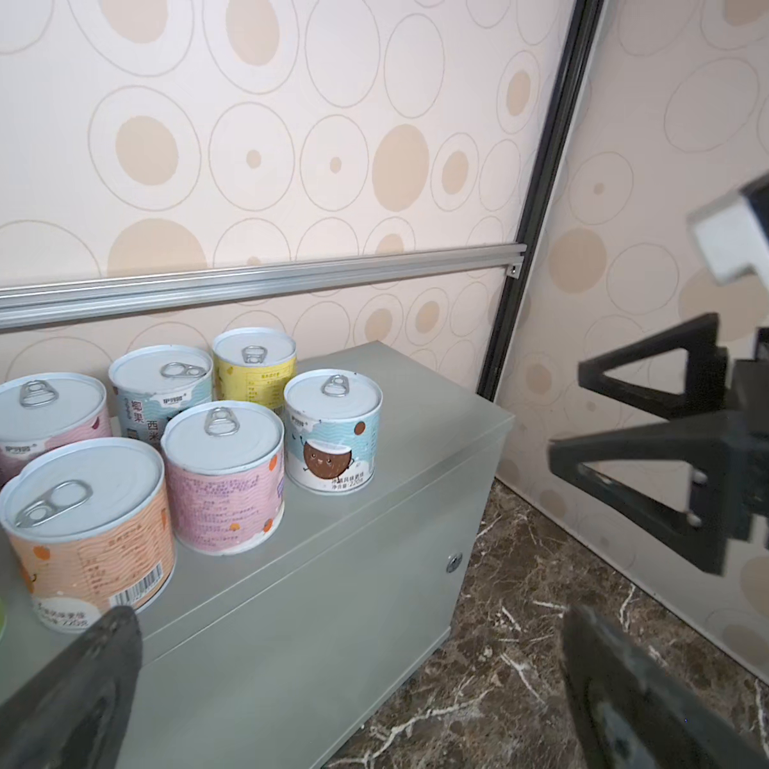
Estimate how much forward motion is left before the fingertips draw level with the white can @ [43, 412]. Give it in centimeters. Digits only.
17.9
left or right to line up w/ the white can @ [43, 412]?
left
